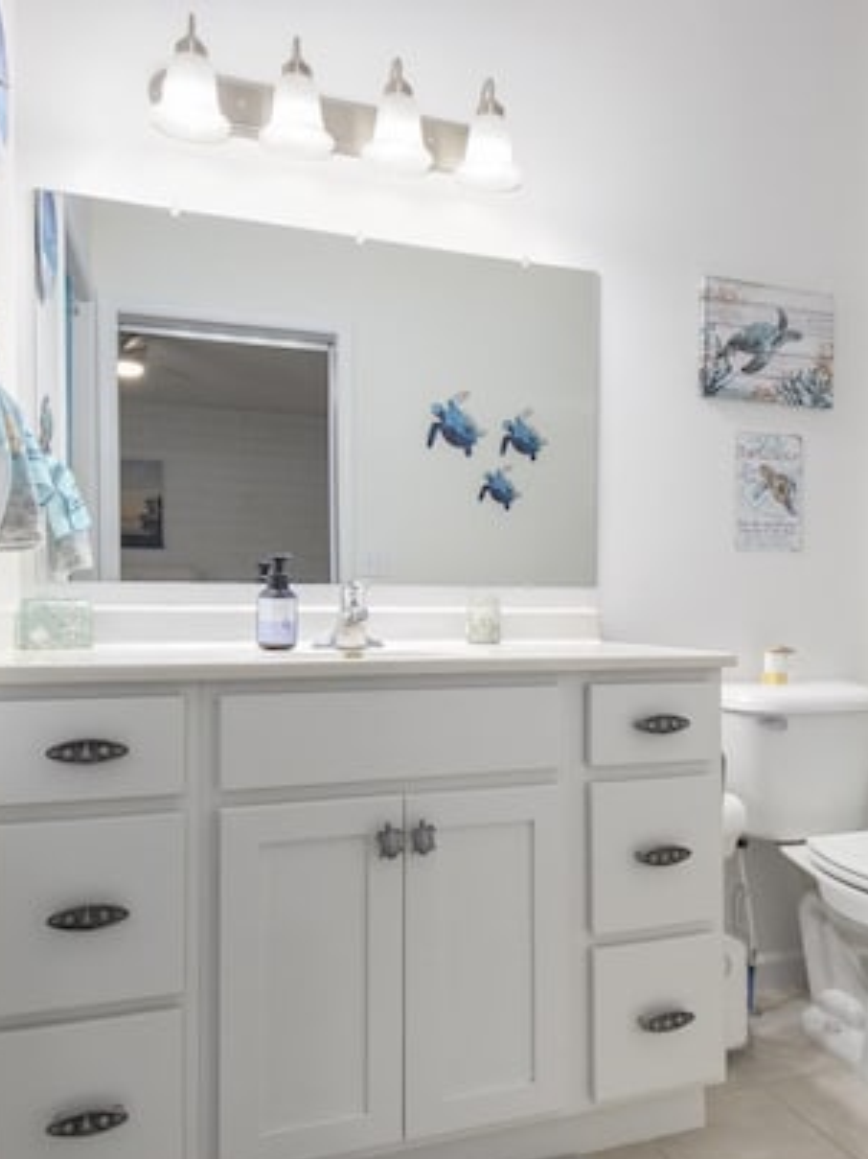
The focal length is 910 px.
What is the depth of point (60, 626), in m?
1.585
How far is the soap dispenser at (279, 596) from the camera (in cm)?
167.2
